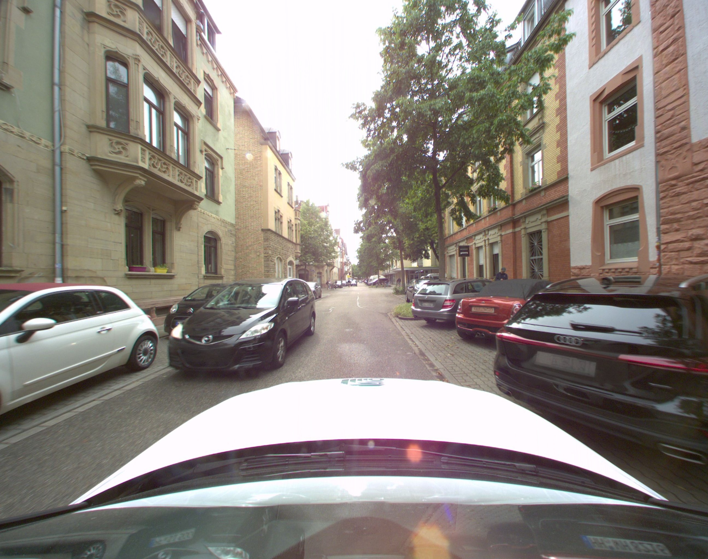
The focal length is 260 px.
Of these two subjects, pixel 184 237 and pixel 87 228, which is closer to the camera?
pixel 87 228

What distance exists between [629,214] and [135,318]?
1286 cm

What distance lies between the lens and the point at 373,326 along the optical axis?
8.47 m

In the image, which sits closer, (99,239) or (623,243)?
(99,239)

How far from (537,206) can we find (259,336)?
510 inches

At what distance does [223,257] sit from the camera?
13.5 meters

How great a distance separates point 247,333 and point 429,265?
45.6 m

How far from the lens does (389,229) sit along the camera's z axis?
23442 millimetres

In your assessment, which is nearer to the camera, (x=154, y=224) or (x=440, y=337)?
(x=440, y=337)

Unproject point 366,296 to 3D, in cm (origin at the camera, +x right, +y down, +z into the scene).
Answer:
(67, 159, 2329)

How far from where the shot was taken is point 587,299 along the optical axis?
8.56 ft

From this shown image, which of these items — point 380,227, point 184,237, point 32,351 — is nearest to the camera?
point 32,351

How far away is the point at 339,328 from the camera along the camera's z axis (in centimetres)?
825

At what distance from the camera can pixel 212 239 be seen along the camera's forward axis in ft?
43.8

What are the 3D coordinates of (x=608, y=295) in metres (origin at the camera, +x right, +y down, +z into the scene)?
(2.32, 0.16, 2.47)

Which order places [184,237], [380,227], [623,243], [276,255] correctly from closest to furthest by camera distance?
[623,243] → [184,237] → [276,255] → [380,227]

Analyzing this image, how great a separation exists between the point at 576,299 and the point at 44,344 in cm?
576

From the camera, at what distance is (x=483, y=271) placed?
1803 centimetres

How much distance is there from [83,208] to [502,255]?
16.9 m

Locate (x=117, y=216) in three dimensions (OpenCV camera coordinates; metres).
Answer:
(-6.75, -1.70, 7.41)

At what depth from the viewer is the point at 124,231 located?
25.1ft

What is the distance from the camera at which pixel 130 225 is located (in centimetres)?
820

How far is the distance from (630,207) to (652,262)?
7.60 ft
